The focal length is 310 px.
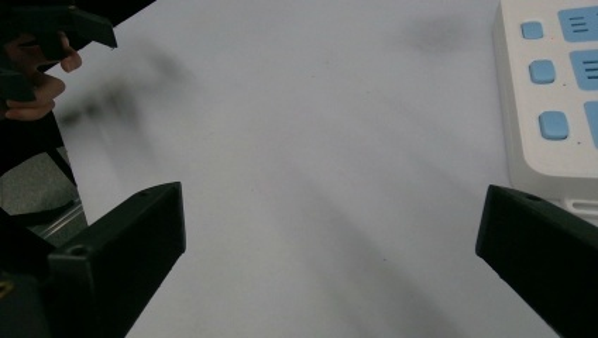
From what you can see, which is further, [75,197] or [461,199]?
[75,197]

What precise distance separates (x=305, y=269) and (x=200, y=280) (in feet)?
0.250

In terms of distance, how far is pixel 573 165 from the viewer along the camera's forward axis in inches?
6.06

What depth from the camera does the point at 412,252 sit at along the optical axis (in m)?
0.183

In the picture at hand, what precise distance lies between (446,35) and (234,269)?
25.8 cm

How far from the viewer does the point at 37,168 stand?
1.466 metres

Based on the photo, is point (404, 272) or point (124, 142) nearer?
point (404, 272)

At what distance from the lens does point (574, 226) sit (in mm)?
67

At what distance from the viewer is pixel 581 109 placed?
0.547 ft

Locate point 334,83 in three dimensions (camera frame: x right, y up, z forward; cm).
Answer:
(3.3, 7.7, 27.3)

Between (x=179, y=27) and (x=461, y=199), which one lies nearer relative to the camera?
(x=461, y=199)

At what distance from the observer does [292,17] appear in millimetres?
346

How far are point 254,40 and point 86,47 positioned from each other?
1.001 ft

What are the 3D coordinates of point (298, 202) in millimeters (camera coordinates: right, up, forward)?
(0, -23, 223)

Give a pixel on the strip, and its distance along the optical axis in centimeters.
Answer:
(554, 99), 17.4 centimeters

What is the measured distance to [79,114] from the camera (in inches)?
14.65

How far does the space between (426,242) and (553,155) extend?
0.264ft

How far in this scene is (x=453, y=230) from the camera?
0.182 meters
